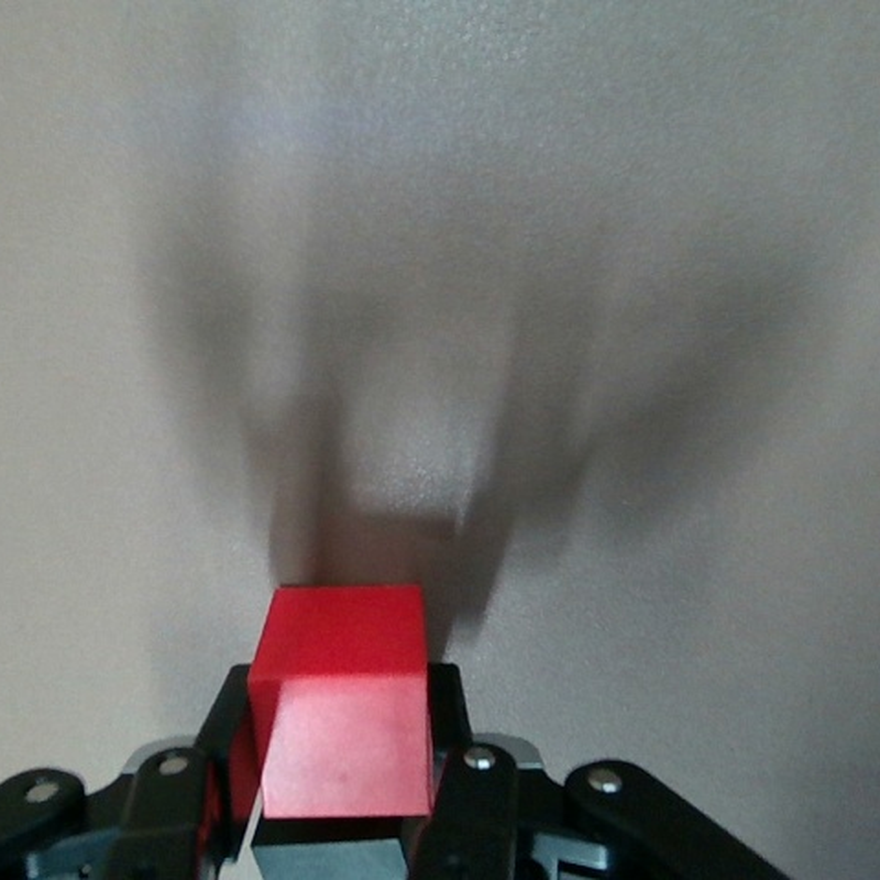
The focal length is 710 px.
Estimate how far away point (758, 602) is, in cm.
16.0
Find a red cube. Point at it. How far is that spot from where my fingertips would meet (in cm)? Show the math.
Where the fingertips would meet: at (344, 701), depth ≈ 16.4 cm
Red cube: at (340, 668), depth ≈ 13.5 cm
Ahead = object depth − fingertip depth = 13.5 − 16.4 = -2.9 cm
Right of the fingertips ≈ 0.1 cm
Down from the fingertips ≈ -1.7 cm
Distance = √(ahead² + right² + down²) = √((-2.9)² + 0.1² + (-1.7)²) = 3.4 cm
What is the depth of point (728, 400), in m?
0.144
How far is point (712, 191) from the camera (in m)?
0.130
